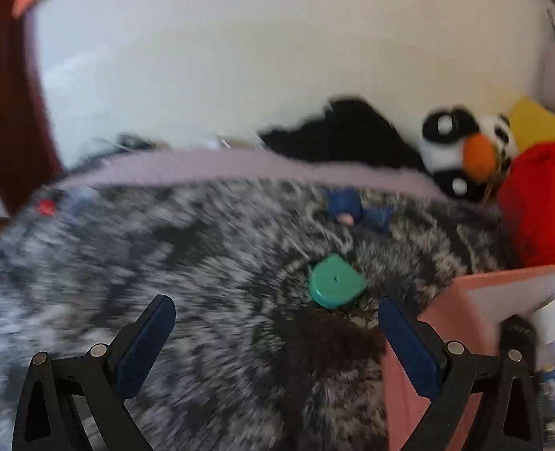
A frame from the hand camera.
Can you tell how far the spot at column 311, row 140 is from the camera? The spot at column 311, row 140 is at a depth of 0.520 m.
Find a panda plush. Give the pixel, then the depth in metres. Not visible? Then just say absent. column 463, row 152, 0.388 m
